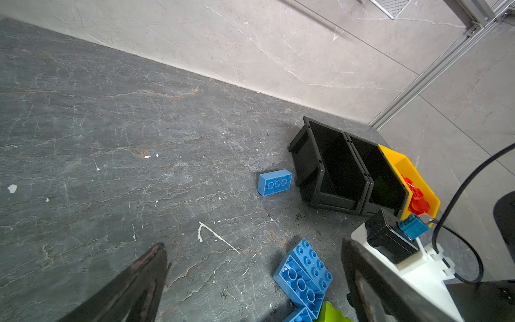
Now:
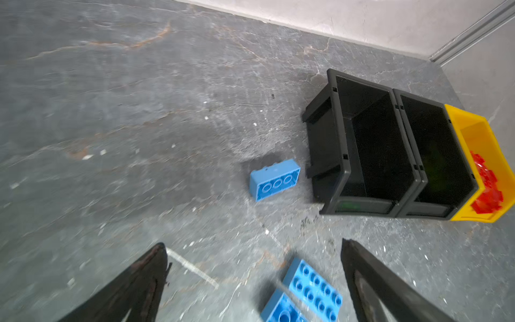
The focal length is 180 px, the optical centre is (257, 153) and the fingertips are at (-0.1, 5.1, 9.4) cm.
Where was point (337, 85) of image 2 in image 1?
[310, 125]
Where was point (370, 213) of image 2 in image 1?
[342, 208]
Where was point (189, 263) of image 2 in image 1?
[218, 234]
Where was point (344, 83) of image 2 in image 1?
[314, 127]
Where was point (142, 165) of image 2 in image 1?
[183, 166]
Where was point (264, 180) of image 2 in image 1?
[270, 178]
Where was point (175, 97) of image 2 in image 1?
[203, 128]
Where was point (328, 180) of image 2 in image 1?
[310, 186]
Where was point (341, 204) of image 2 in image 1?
[321, 197]
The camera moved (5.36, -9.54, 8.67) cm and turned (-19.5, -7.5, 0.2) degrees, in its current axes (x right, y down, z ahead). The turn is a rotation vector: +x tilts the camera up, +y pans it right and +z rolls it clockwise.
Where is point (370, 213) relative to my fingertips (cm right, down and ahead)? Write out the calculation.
In image 1: (342, 208)
Lens distortion: small
With the camera's turn undone = (342, 208) rotated by (19.5, 7.5, -0.2) degrees = (368, 146)
Parallax in y = 146 - 213 = -67 px
Pixels from centre = 146 - 153 = -7 px
Depth = (focal length * move down - pixels from centre * move ahead) / parallax = (180 * (-9.54) - (-7) * 8.67) / (-67) = (-1717.2 - (-60.69)) / (-67) = -1656.51 / (-67) = 24.7 cm
Right of the camera ~ 15.5 cm
Down from the camera ~ 7.8 cm
From the fingertips = (right, down, depth) - fingertips = (15.5, 7.8, 24.7) - (-0.1, 5.1, 9.4) = (15.6, 2.7, 15.3) cm
Would the fingertips close on that exact spot? no
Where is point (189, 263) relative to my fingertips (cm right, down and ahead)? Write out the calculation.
In image 1: (218, 234)
Lens distortion: small
With the camera's turn undone = (218, 234) rotated by (19.5, 7.5, -0.2) degrees = (245, 167)
Parallax in y = 167 - 263 = -96 px
Pixels from centre = 167 - 153 = 14 px
Depth = (focal length * move down - pixels from centre * move ahead) / parallax = (180 * (-9.54) - 14 * 8.67) / (-96) = (-1717.2 - 121.38) / (-96) = -1838.58 / (-96) = 19.2 cm
Right of the camera ~ -7.2 cm
Down from the camera ~ 11.0 cm
From the fingertips = (right, down, depth) - fingertips = (-7.2, 11.0, 19.2) - (-0.1, 5.1, 9.4) = (-7.1, 5.9, 9.8) cm
Would the fingertips close on that exact spot? no
